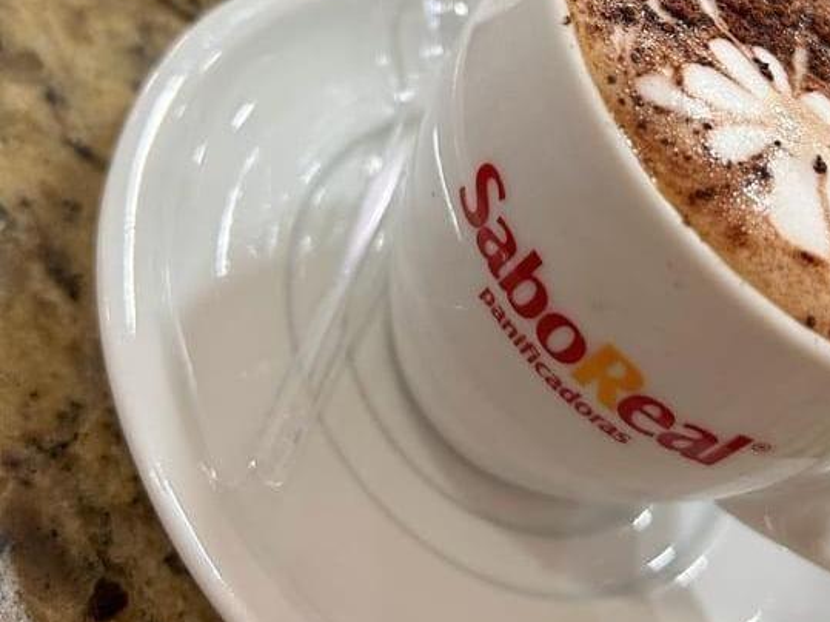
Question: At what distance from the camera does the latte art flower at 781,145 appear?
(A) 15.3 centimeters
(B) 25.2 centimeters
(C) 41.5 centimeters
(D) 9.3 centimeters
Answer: B

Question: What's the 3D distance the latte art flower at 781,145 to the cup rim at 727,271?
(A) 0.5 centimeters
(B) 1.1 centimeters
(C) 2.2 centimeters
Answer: C

